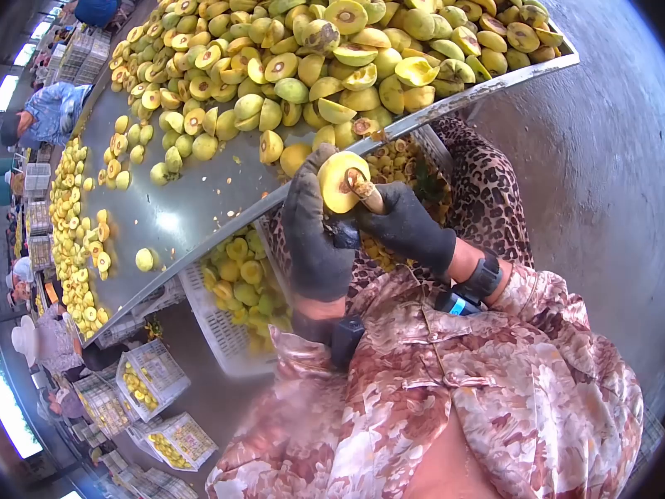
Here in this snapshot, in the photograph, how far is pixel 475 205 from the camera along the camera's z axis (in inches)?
15.46

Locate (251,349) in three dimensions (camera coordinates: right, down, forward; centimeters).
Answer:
(-29.1, 36.2, 83.9)

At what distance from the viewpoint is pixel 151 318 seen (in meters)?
1.124

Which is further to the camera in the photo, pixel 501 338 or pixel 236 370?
pixel 236 370

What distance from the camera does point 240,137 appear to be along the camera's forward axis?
18.40 inches

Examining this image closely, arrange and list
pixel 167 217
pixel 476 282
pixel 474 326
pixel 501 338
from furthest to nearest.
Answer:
1. pixel 167 217
2. pixel 476 282
3. pixel 474 326
4. pixel 501 338

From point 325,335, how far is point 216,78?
51.0 centimetres

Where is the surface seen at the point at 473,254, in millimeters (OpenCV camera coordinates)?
(159, 6, 259)

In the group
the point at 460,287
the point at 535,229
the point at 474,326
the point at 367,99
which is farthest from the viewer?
the point at 535,229

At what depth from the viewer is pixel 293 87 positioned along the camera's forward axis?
1.153ft

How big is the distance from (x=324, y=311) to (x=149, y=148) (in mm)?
669

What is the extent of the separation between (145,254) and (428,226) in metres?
0.675

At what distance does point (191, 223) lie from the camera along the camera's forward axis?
525 millimetres

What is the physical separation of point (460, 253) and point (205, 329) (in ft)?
2.415

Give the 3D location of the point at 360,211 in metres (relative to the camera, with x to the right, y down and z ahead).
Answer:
(0.033, -0.045, 0.301)

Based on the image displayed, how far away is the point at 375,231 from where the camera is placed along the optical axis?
11.10 inches

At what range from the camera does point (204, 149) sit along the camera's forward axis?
463 millimetres

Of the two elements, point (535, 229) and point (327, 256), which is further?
point (535, 229)

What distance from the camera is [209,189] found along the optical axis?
50.1 centimetres

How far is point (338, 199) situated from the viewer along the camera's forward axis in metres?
0.278

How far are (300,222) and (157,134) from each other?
61.5cm

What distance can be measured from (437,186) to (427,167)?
56 mm

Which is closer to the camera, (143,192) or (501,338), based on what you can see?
(501,338)
